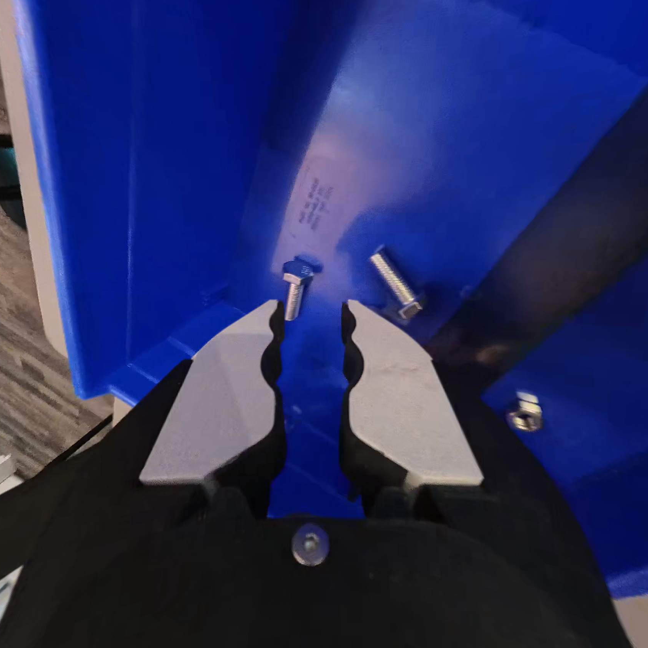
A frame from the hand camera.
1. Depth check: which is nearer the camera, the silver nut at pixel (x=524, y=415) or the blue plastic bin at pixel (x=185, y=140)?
For the silver nut at pixel (x=524, y=415) versus the blue plastic bin at pixel (x=185, y=140), closer to the camera is the blue plastic bin.
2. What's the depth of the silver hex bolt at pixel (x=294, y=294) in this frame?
In this image, the depth of the silver hex bolt at pixel (x=294, y=294) is roughly 18.5 centimetres.
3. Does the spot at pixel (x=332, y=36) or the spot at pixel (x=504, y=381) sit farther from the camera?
When the spot at pixel (x=332, y=36) and the spot at pixel (x=504, y=381) are compared by camera distance, the farther is the spot at pixel (x=504, y=381).
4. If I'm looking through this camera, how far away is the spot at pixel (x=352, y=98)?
The spot at pixel (x=352, y=98) sits 14.0 centimetres from the camera.
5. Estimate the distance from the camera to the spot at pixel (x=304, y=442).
The camera sees the spot at pixel (x=304, y=442) at a depth of 16.8 centimetres.
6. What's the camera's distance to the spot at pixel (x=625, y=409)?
From the viewpoint of this photo, the spot at pixel (x=625, y=409) is 16.6 centimetres away.
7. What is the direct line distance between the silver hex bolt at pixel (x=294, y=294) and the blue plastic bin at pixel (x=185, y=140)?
Measured in 3D, the distance from the silver hex bolt at pixel (x=294, y=294) to the blue plastic bin at pixel (x=185, y=140) is 9.3 centimetres.
